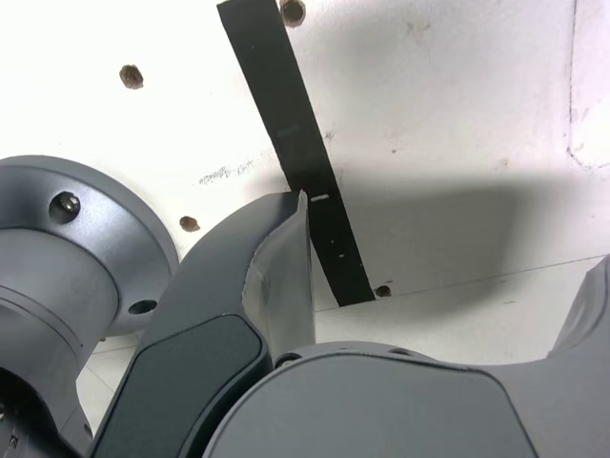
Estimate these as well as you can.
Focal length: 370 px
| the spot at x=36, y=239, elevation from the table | 0.028m. |
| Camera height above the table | 0.143m. |
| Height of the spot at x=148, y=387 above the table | 0.107m. |
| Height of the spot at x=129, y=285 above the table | 0.020m. |
